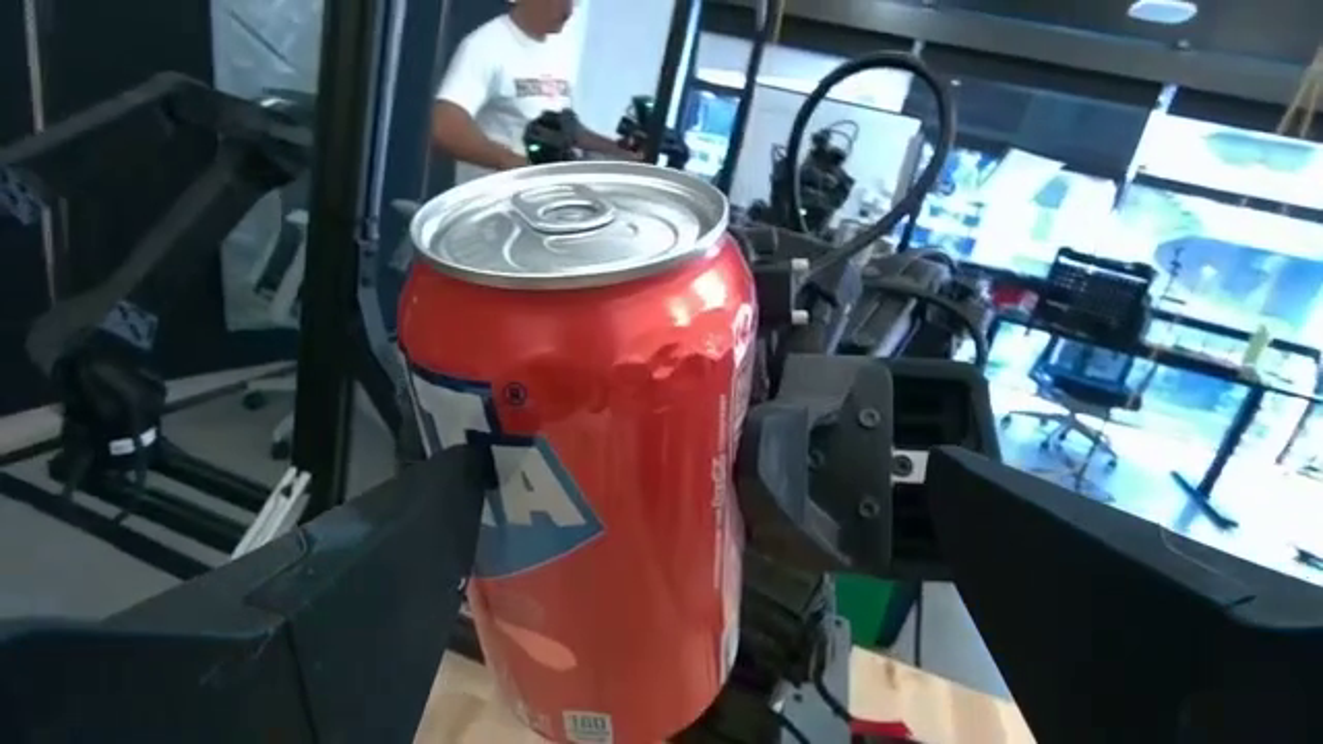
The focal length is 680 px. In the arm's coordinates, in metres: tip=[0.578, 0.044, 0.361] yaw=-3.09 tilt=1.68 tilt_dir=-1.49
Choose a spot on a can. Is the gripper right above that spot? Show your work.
Can: pixel (581, 311)
Where the gripper would land: (722, 479)
Offset right in the picture ≈ -0.028 m
Offset up in the picture ≈ -0.007 m (measured parallel to the ground, though from here the point appears above the landing spot)
Picture right, in the arm's axes = (cos(yaw), sin(yaw)) = (cos(-3.09), sin(-3.09)) = (-0.999, -0.052)
Picture up, in the arm's axes = (-sin(yaw), cos(yaw)) = (0.052, -0.999)
Move = offset right · picture right + offset up · picture up = -0.028 · (-0.999, -0.052) + (-0.007) · (0.052, -0.999) = (0.028, 0.008) m
Target = tip + move = (0.578, 0.044) + (0.028, 0.008) = (0.606, 0.052) m
Distance to move = √(0.028² + 0.008²) = 0.029 m
Lined up (within 0.02 m)? 0.029 ≥ 0.02, so no
